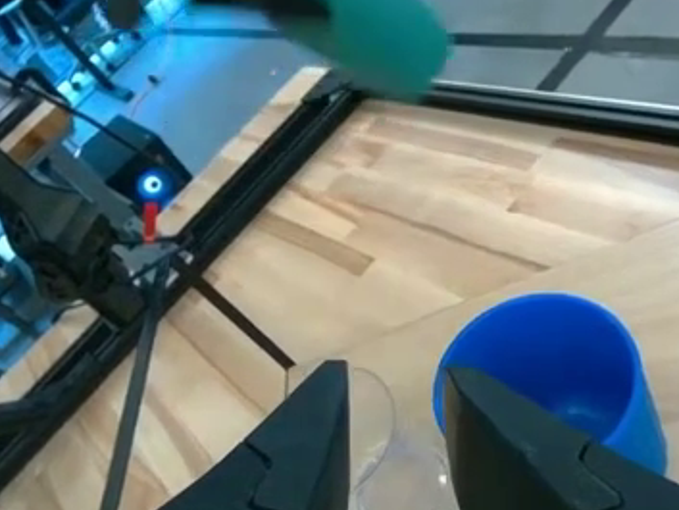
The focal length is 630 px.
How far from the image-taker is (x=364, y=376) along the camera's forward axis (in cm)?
42.4

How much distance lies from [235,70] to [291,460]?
3.533m

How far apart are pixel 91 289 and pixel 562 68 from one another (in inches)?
70.99

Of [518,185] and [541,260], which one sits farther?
[518,185]

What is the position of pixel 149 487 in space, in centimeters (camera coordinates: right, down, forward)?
(-16.2, 19.8, 52.6)

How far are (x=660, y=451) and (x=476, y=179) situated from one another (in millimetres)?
329

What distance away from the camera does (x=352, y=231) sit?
1.998 feet

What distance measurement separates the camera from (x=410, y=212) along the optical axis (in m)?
0.584

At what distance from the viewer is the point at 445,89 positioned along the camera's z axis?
666 mm

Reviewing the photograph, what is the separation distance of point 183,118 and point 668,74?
2.354 metres

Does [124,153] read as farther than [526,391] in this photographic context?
Yes

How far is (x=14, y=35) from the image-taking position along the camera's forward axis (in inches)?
156.04

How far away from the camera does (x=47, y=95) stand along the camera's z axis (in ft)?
5.306

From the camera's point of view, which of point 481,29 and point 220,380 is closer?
point 220,380

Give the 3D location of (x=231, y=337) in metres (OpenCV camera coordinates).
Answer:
(-0.103, 0.079, 0.599)

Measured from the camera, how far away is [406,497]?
0.352 m

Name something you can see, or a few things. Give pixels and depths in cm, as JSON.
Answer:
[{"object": "blue mug", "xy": [547, 380], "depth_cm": 30.4}]

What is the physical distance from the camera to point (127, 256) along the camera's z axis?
69.9cm
